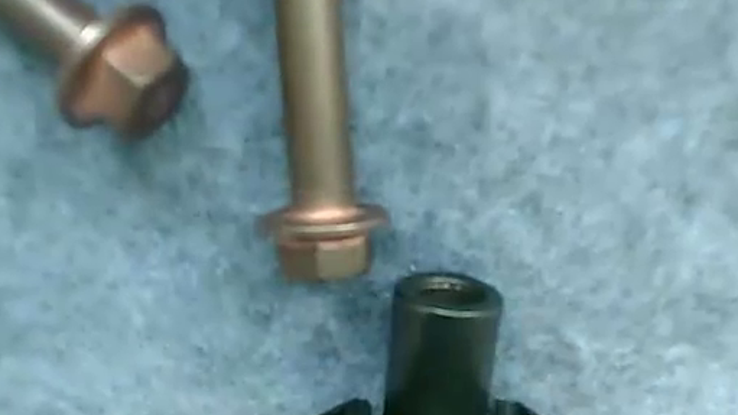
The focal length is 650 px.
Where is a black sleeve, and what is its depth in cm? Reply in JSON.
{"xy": [442, 372], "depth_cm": 10.2}
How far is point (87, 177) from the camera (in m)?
0.109
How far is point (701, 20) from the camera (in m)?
0.097
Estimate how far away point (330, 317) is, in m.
0.116
